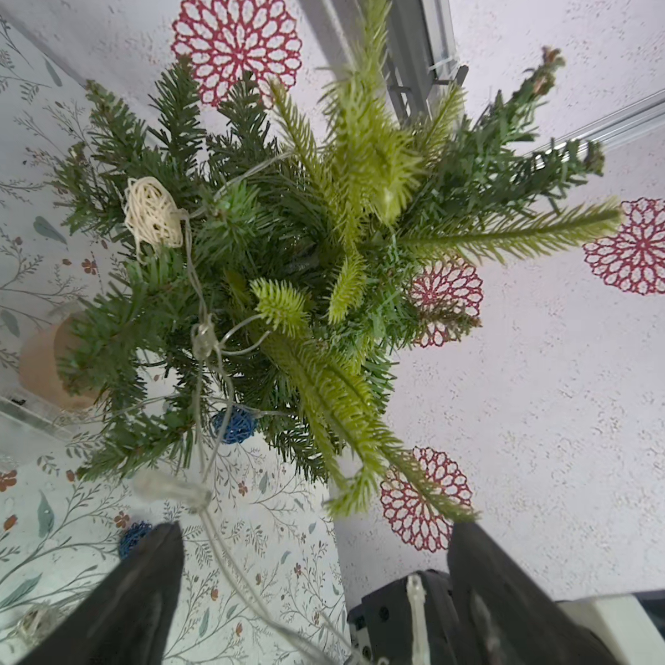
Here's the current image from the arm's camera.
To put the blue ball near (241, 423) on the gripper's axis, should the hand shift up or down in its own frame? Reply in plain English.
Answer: Move down.
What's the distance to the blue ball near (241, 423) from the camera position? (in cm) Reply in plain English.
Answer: 25.7 centimetres.
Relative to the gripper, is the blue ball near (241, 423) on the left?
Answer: Yes
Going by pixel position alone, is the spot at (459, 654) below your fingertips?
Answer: Yes.
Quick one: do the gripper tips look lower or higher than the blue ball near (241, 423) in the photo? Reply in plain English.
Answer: In the photo, the gripper tips appear lower than the blue ball near (241, 423).
